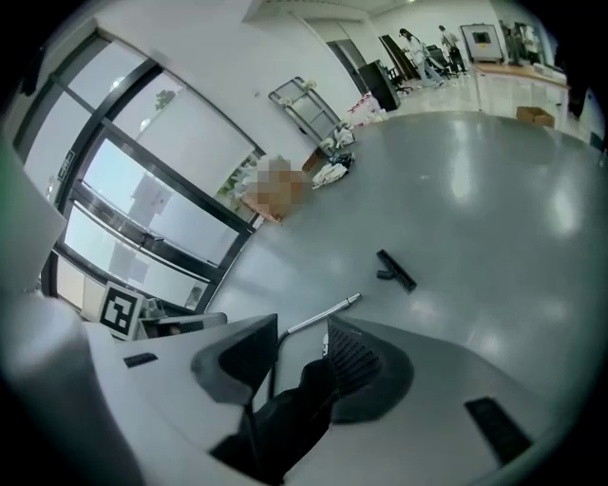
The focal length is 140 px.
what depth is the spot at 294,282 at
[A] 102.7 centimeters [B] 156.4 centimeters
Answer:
A
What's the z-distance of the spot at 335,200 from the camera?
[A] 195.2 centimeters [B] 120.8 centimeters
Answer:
B
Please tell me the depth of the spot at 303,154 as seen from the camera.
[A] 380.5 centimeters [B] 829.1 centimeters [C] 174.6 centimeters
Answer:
C
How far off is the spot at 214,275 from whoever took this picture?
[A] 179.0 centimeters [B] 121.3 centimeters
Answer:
A
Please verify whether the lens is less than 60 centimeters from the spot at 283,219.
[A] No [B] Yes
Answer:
A
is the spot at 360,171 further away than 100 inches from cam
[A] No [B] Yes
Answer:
A
